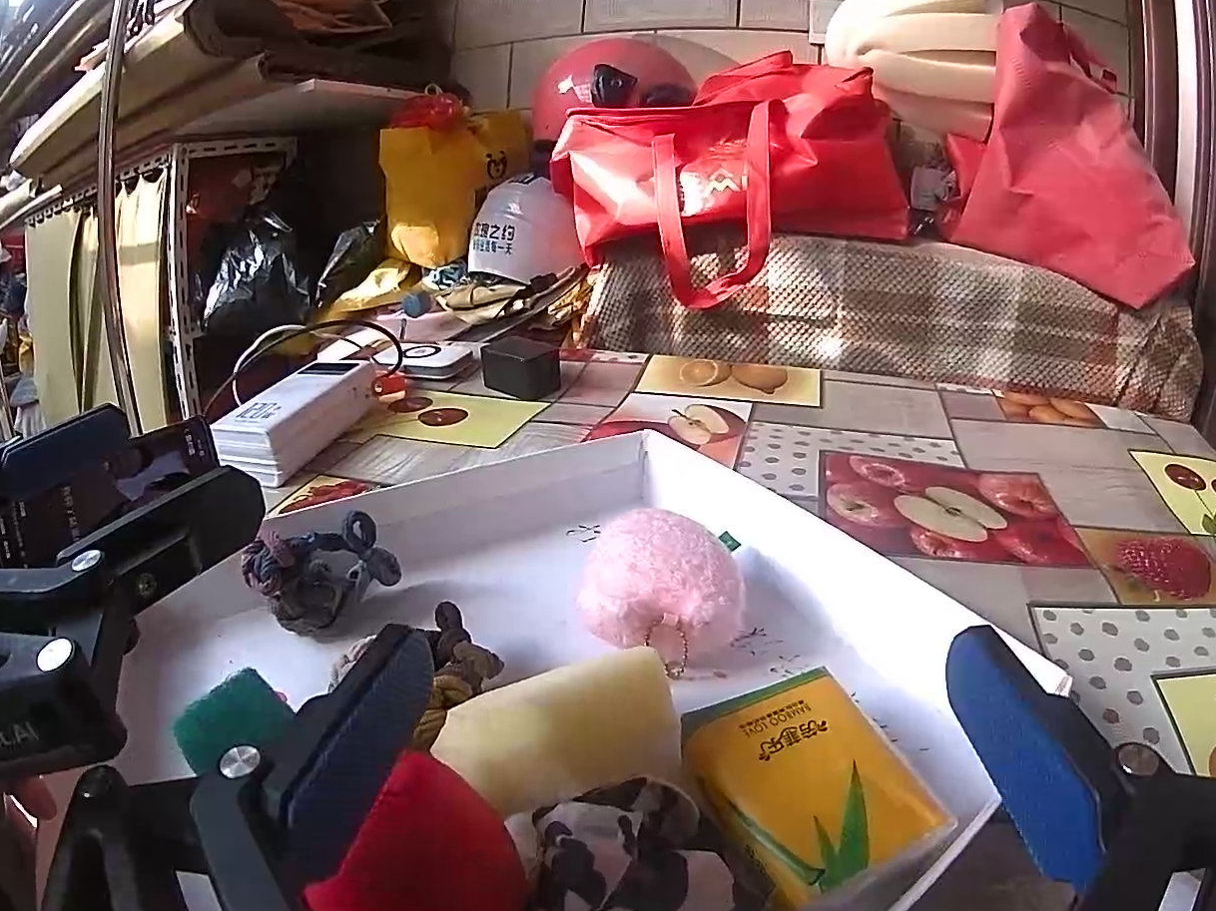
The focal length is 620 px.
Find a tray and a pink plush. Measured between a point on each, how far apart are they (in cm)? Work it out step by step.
Tray: pixel (498, 538), depth ≈ 29.8 cm
Pink plush: pixel (659, 583), depth ≈ 21.2 cm
Offset in the image plane ≈ 8.5 cm
Depth offset = 29.8 - 21.2 = 8.6 cm
Distance = sqrt(offset in the image plane^2 + depth offset^2) = sqrt(8.5^2 + 8.6^2) = 12.1 cm
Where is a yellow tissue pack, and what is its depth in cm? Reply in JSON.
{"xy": [798, 776], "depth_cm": 15.0}
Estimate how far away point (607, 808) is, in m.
0.13
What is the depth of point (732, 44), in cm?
85.8
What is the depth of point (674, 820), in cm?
13.7
